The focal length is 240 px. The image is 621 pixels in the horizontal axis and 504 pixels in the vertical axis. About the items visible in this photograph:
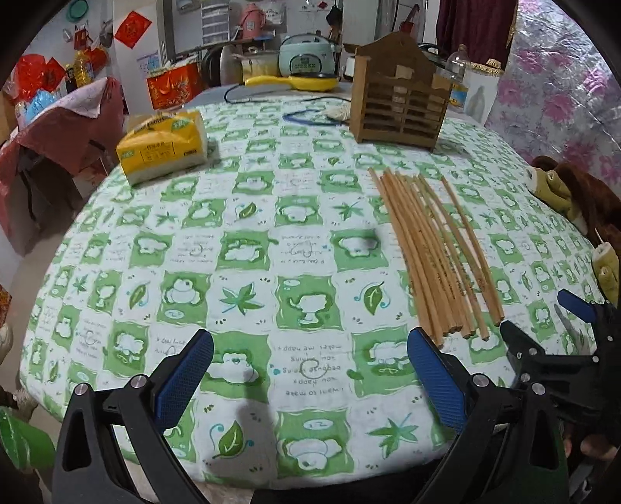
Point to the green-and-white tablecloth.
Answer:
(249, 239)

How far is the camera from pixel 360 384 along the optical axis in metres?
0.13

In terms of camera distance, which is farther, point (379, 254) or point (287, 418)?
point (379, 254)

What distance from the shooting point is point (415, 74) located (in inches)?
9.19

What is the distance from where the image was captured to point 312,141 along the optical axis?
1.015 feet

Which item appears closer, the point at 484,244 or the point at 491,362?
the point at 491,362

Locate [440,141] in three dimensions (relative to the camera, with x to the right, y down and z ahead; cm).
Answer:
(23.5, -22.4, 34.8)

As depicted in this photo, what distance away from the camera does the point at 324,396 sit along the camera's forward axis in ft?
0.41

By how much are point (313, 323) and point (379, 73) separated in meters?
0.32

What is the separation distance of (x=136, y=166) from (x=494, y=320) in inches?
16.68

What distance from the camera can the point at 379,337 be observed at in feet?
0.48

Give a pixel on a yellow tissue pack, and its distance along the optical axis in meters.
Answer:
(165, 144), 0.228 meters

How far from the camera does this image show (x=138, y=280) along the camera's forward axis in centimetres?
16.7

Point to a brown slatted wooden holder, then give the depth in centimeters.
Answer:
(400, 104), 27.6 centimeters

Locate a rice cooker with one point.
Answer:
(307, 58)

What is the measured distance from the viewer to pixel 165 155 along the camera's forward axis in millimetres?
238

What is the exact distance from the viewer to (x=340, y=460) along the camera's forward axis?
0.10 meters

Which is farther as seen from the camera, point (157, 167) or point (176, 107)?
point (176, 107)

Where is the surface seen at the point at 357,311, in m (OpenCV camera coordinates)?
(0.031, 0.032, 0.159)

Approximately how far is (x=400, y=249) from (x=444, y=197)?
0.12 metres

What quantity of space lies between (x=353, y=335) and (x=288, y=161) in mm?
219
